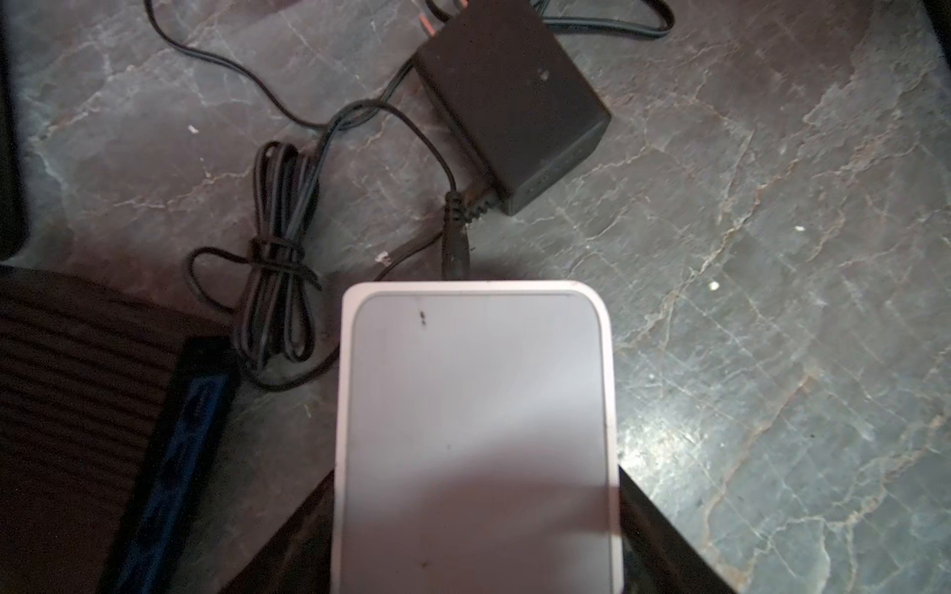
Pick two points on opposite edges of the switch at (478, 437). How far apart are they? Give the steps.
Actual size ~ 7.0 cm
Opposite edges: (336, 437), (616, 437)
Size in pixels = 616 - 336 = 280 px
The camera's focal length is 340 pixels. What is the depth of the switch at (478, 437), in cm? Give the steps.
Distance = focal length * actual size / size in pixels = 340 * 7.0 / 280 = 8.5 cm
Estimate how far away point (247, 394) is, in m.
0.107
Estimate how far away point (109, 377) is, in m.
0.080
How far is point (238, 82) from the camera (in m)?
0.119
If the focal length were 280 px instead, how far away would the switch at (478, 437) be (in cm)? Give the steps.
Distance = focal length * actual size / size in pixels = 280 * 7.0 / 280 = 7.0 cm
